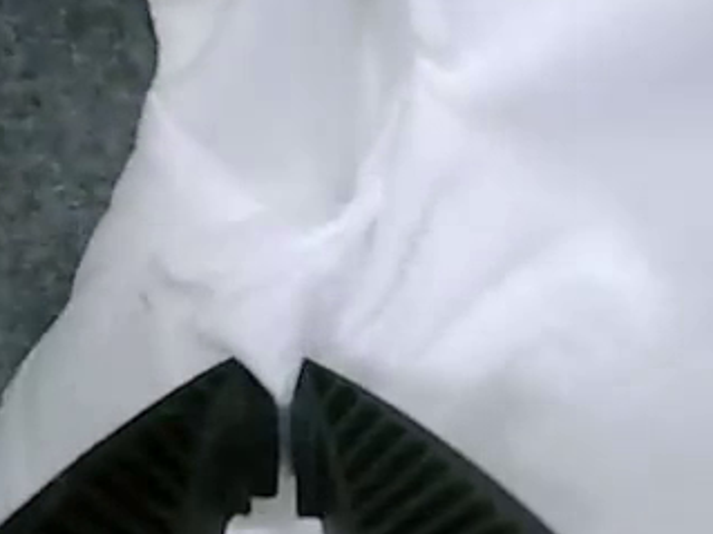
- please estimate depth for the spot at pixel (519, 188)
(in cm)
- 13.5 centimeters.
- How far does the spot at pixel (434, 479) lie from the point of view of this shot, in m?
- 0.108 meters.
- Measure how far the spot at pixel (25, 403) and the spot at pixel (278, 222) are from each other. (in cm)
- 4.9 centimeters.
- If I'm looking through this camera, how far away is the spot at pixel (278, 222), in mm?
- 134 millimeters.
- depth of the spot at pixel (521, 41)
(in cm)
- 12.5 centimeters.
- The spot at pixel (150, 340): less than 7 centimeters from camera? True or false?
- False.
